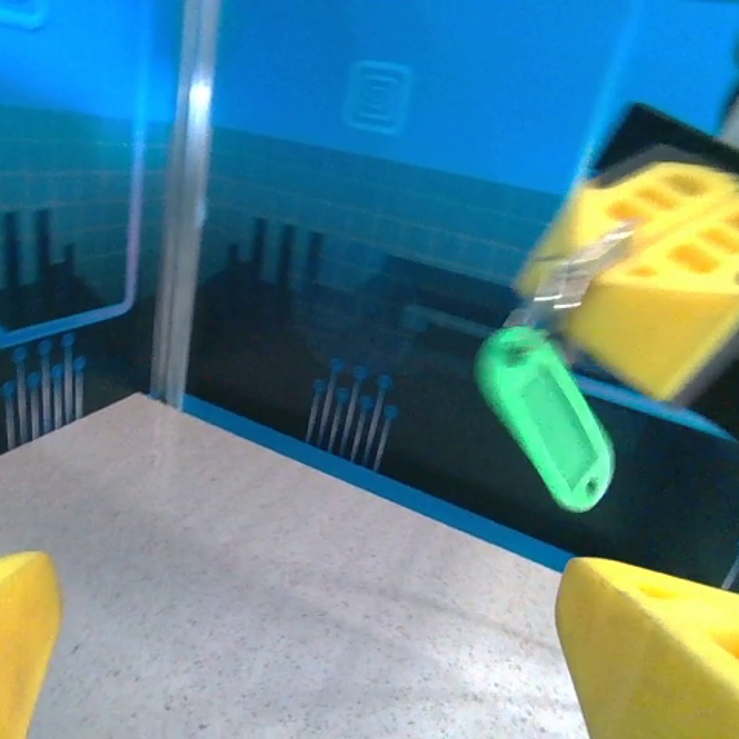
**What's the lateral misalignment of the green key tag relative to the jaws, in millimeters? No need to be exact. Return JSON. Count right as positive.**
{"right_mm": 48}

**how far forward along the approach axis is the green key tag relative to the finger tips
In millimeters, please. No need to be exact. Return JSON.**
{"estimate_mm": 51}

